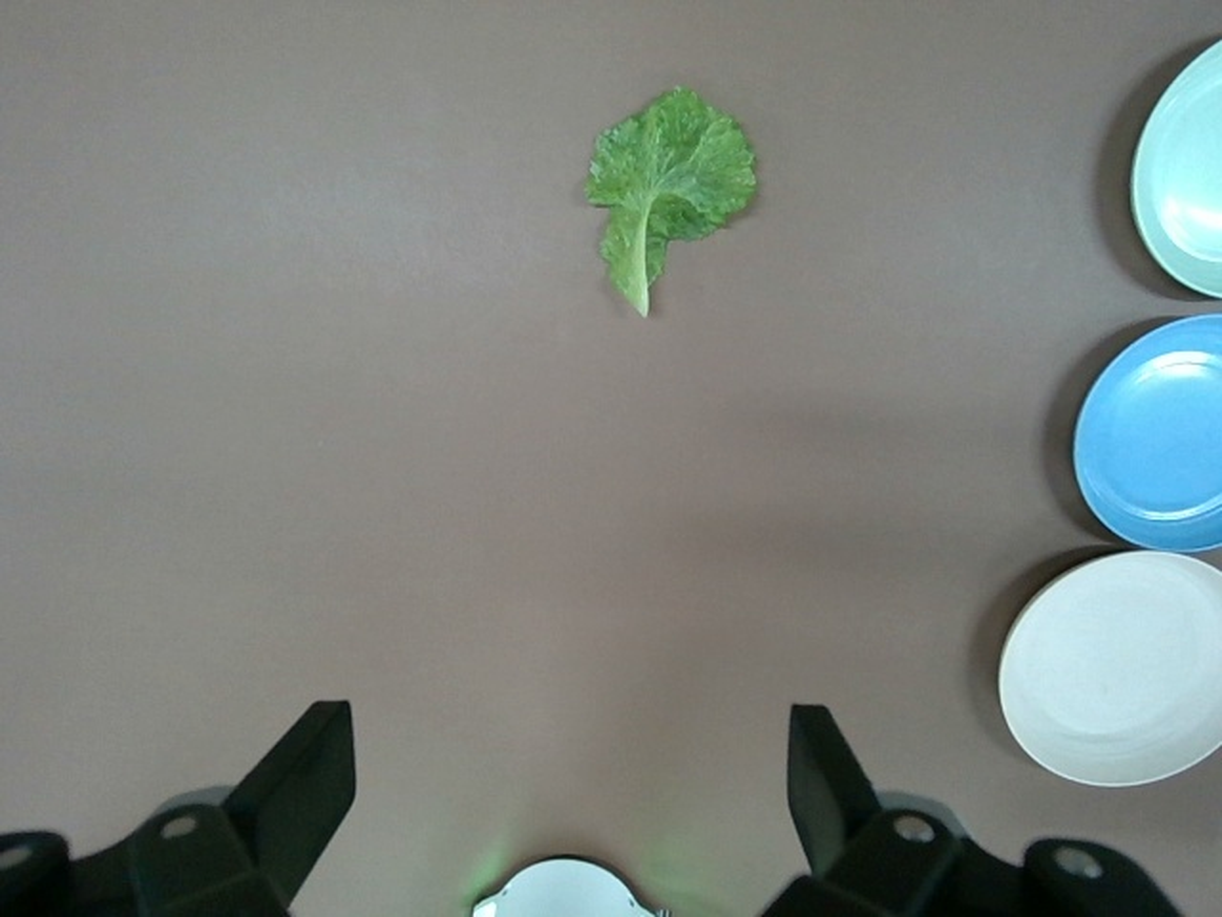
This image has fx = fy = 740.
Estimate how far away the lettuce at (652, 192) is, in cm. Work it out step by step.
Physical size ≈ 14.0 cm
Opposite edges: (602, 248), (725, 113)
Size in the image = √((725 - 602)² + (248 - 113)²) = 183 px
Distance = focal length · physical size / size in the image = 740 · 14.0 / 183 = 56.6 cm
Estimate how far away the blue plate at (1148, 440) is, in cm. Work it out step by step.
Physical size ≈ 18.1 cm
Opposite edges: (1147, 335), (1147, 547)
Size in the image = 547 - 335 = 212 px
Distance = focal length · physical size / size in the image = 740 · 18.1 / 212 = 63.2 cm
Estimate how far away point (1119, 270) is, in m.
0.60
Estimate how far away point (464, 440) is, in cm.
64.4
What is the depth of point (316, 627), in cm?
68.6
